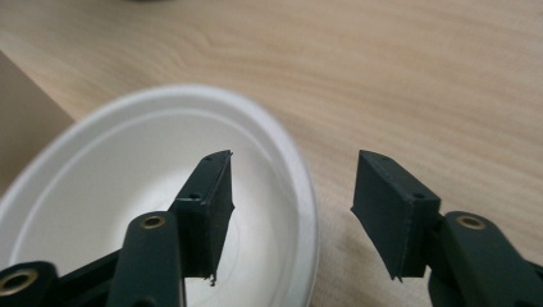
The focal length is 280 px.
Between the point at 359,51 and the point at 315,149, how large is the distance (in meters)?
0.079

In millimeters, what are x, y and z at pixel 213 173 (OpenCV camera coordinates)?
(-17, 6, 83)

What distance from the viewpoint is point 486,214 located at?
12.5 cm

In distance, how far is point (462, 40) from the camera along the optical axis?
17.5 centimetres

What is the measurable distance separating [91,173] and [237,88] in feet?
0.329

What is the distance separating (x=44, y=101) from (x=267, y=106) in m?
0.119

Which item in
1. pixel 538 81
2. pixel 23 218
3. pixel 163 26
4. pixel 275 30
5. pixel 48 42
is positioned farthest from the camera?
pixel 48 42

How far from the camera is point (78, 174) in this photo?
0.441 ft

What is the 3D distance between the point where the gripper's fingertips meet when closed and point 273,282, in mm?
53

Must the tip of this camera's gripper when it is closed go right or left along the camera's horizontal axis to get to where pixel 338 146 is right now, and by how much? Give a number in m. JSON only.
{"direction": "right", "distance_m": 0.029}

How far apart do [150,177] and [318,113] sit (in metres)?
0.103

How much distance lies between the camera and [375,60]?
0.590ft

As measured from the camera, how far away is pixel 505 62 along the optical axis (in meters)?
0.162

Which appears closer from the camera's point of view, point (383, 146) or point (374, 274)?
point (374, 274)

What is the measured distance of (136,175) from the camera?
0.491 ft

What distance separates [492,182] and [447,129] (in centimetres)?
3.3

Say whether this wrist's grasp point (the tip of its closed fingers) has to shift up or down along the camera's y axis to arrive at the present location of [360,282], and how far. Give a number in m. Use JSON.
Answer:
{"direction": "down", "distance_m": 0.050}

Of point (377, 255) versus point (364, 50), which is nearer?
point (377, 255)

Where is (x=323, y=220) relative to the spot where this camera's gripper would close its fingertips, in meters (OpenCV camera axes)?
(0.017, 0.027, 0.026)

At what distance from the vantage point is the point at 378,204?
0.275ft

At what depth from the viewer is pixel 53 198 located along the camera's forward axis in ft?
0.419

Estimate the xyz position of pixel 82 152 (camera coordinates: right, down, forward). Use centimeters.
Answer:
(-9.1, 0.0, 13.4)

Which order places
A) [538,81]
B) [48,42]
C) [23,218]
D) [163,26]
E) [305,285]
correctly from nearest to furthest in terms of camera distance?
[305,285] → [23,218] → [538,81] → [163,26] → [48,42]

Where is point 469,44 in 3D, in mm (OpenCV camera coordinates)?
(124, -68, 173)

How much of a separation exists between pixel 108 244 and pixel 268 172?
3.73 inches

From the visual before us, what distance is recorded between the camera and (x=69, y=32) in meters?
0.265

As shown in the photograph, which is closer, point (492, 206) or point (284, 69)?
point (492, 206)
